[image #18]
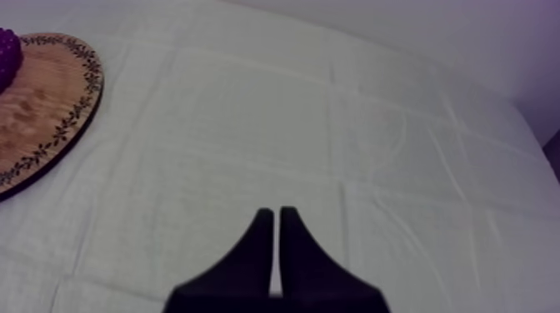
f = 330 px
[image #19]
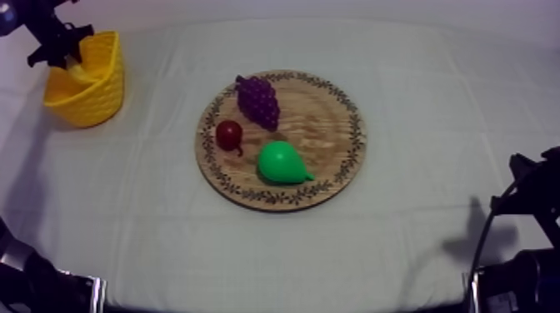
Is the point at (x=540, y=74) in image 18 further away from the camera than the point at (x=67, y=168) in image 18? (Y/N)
Y

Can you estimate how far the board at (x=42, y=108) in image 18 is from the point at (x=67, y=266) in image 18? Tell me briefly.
Just about 0.207 m.

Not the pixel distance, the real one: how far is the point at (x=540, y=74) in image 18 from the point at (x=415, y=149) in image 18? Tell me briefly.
approx 0.541 m

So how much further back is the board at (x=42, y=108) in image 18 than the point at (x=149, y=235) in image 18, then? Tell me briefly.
Just about 0.050 m.

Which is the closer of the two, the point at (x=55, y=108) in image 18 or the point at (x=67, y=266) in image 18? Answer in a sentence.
The point at (x=67, y=266) in image 18 is the nearer one.

